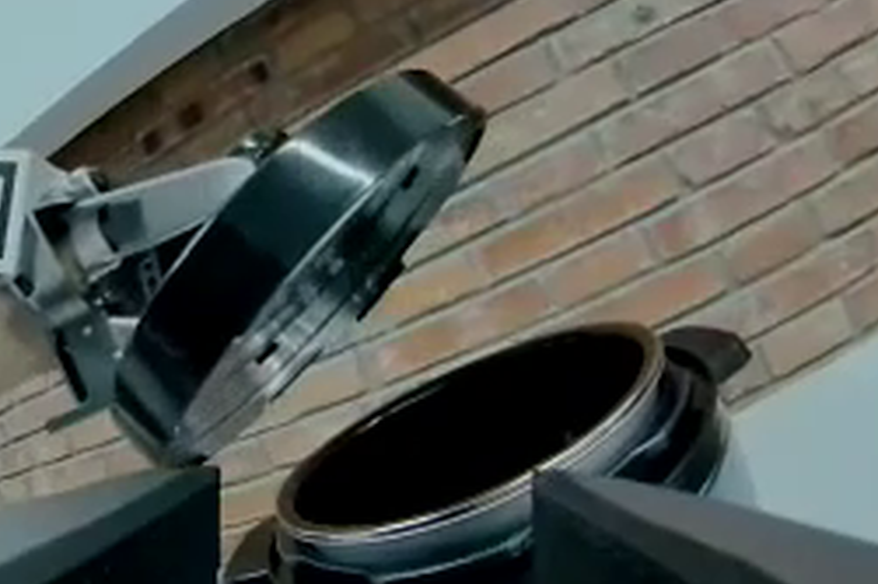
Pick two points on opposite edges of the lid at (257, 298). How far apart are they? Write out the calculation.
Physical size ≈ 17.6 cm
Edges: (135, 435), (449, 87)
Size in pixels = √((449 − 135)² + (435 − 87)²) = 469 px
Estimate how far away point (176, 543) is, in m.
0.075
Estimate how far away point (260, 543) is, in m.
0.267
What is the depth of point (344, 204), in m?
0.162
